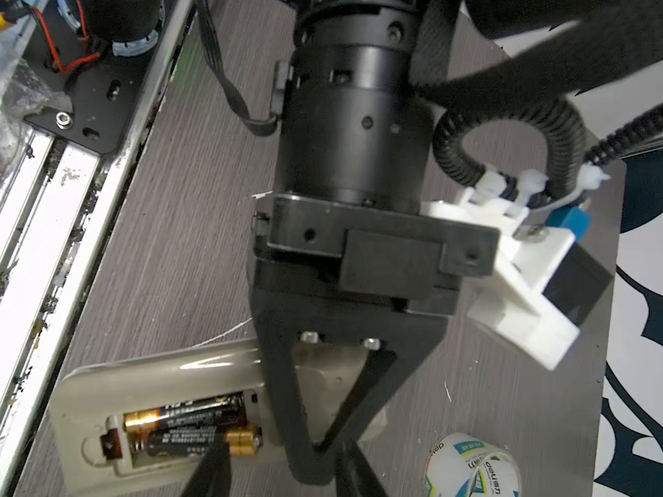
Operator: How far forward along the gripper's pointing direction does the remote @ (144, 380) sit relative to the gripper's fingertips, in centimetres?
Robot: 3.7 centimetres
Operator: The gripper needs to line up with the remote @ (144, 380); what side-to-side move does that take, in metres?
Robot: left 0.051 metres
